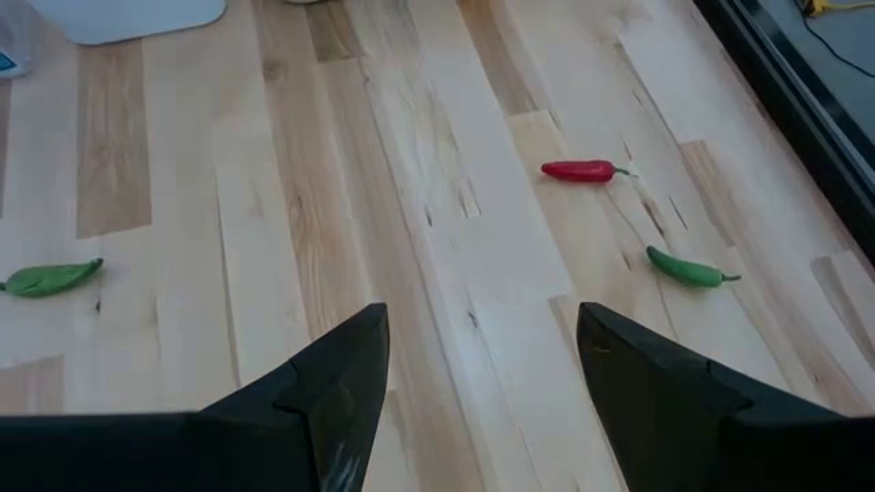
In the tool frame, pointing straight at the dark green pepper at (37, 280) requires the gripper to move down.
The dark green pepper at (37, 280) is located 30 centimetres from the end effector's fingertips.
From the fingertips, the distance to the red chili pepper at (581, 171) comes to 24 centimetres.
